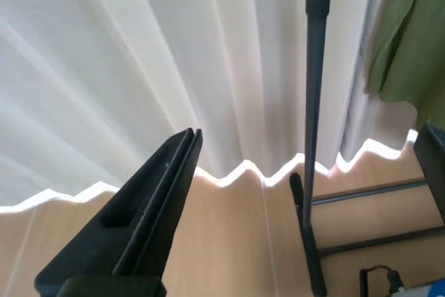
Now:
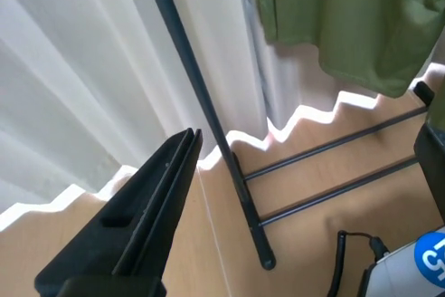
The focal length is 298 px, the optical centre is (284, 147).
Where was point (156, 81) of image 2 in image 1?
[249, 107]
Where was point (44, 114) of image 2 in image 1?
[147, 123]
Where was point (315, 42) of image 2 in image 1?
[416, 103]
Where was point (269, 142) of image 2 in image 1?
[333, 171]
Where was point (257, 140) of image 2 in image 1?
[322, 167]
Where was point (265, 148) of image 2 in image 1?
[329, 177]
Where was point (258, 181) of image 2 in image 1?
[319, 209]
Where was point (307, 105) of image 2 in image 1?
[375, 140]
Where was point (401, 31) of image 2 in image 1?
out of view
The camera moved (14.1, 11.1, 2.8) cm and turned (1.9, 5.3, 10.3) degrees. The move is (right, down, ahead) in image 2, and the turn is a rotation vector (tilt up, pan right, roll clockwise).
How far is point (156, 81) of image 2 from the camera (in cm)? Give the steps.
Same point in image 1: (249, 107)
Lens distortion: small
Without the rotation = (249, 107) rotated by (-1.9, -5.3, -10.3) degrees = (215, 126)
Disparity in x = 215 − 156 = 59 px
Pixels from centre = 215 − 284 = -69 px
Depth = (focal length × move right − pixels from centre × move ahead) / disparity = (298 × 14.1 − (-69) × 2.8) / 59 = (4201.8 − (-193.2)) / 59 = 4395 / 59 = 74.5 cm
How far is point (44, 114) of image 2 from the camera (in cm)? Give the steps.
Same point in image 1: (147, 123)
Lens distortion: small
Without the rotation = (147, 123) rotated by (-1.9, -5.3, -10.3) degrees = (111, 161)
Disparity in x = 111 − 44 = 67 px
Pixels from centre = 111 − 284 = -173 px
Depth = (focal length × move right − pixels from centre × move ahead) / disparity = (298 × 14.1 − (-173) × 2.8) / 67 = (4201.8 − (-484.4)) / 67 = 4686.2 / 67 = 69.9 cm
